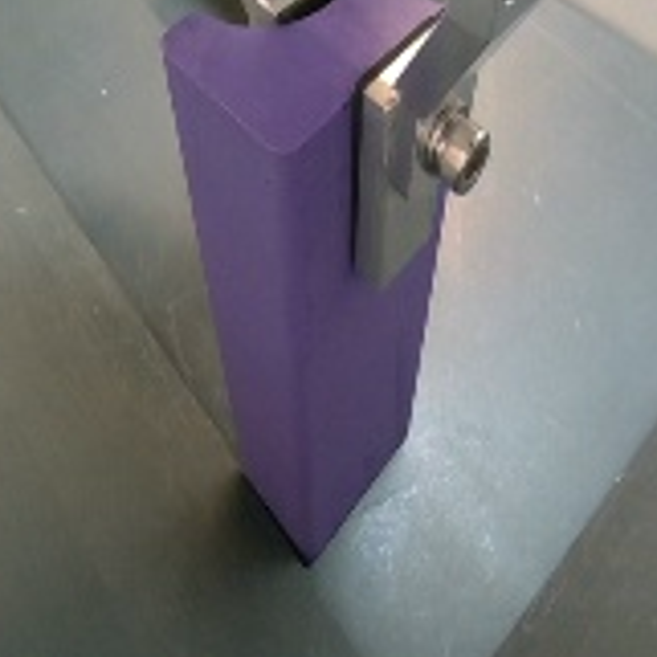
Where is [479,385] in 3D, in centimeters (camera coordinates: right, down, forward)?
(6.2, 1.8, 26.3)

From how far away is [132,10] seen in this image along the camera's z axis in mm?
346

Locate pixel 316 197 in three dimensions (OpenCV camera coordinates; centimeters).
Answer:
(-0.3, -2.0, 13.1)

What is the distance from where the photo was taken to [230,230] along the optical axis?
0.15m

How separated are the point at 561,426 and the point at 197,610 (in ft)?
0.51

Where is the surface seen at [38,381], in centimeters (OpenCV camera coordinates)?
(-9.1, 1.3, 19.8)

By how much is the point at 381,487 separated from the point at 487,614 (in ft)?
0.17

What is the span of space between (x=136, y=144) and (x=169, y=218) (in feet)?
0.13

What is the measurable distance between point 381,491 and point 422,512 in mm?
16

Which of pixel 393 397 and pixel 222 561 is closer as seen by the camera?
pixel 222 561

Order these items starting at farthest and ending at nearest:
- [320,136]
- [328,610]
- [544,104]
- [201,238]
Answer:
[544,104]
[328,610]
[201,238]
[320,136]

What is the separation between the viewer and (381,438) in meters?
0.23

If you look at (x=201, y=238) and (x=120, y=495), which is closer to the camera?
(x=201, y=238)

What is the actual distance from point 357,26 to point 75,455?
4.88 inches

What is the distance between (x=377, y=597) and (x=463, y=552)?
0.114ft

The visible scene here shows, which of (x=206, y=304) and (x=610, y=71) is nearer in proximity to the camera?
(x=206, y=304)

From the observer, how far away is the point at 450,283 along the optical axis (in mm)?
283

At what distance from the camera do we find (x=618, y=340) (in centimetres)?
27.5

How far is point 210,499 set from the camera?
21.4cm

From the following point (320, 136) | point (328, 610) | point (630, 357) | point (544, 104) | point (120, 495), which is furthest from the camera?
point (544, 104)

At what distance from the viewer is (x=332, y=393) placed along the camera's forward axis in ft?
0.60

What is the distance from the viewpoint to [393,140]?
0.13m

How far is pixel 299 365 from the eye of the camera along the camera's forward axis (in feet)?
0.53
